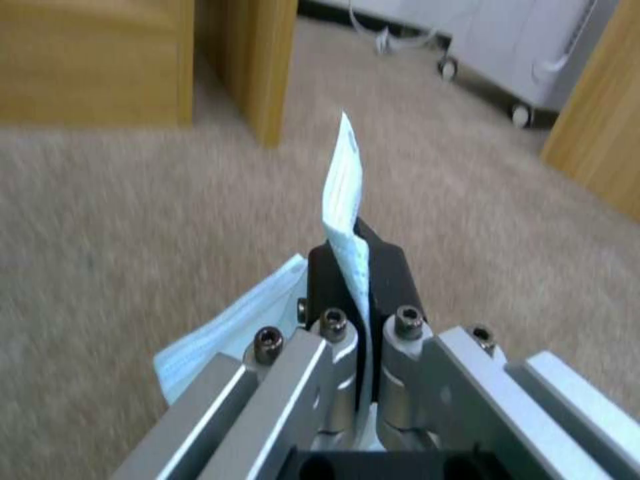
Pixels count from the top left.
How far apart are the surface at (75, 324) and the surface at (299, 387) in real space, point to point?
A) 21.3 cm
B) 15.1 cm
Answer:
A
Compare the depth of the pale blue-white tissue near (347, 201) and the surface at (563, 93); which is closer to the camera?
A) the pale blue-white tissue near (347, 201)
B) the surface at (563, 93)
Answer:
A
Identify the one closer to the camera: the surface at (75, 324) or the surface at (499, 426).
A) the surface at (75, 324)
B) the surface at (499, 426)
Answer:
B
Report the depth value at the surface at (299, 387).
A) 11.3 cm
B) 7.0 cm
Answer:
B
